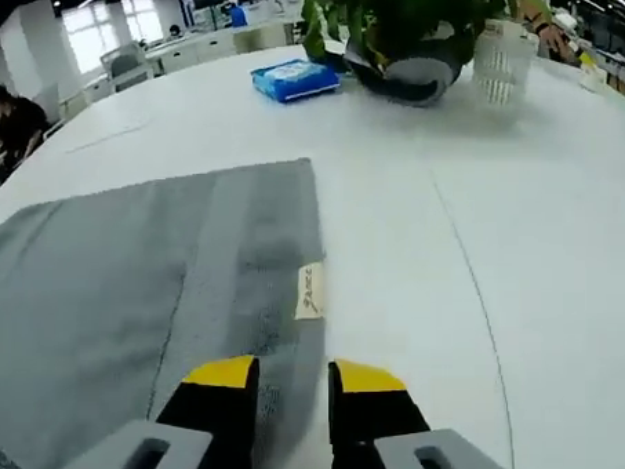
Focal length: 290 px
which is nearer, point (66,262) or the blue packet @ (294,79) point (66,262)
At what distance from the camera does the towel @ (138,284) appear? 0.20 m
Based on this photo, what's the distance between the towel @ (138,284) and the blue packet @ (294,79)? 0.38 m
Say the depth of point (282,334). 0.16 m
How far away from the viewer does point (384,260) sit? 0.19 m
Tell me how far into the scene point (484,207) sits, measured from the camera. 0.21 m
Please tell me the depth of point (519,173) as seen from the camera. 0.24 m
